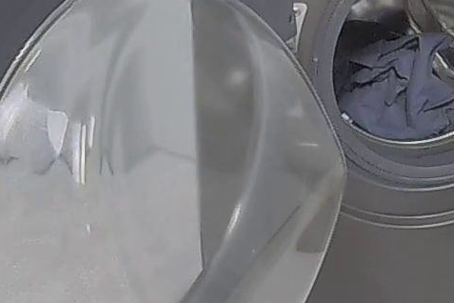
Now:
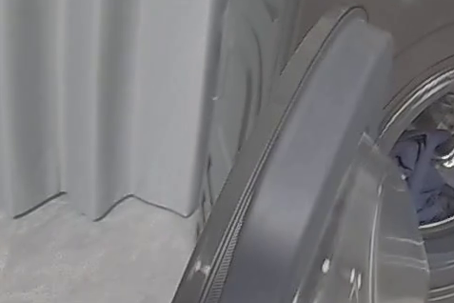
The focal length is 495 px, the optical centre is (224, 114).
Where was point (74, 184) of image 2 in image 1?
hidden
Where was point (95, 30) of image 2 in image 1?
out of view
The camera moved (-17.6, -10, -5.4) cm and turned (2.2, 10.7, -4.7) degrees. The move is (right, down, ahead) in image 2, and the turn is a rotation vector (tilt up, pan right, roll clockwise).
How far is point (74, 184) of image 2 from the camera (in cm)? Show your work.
In image 1: hidden, so can't triangulate
Depth ≈ 113.8 cm
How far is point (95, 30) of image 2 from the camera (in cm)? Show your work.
In image 1: out of view, so can't triangulate
Depth ≈ 95.1 cm
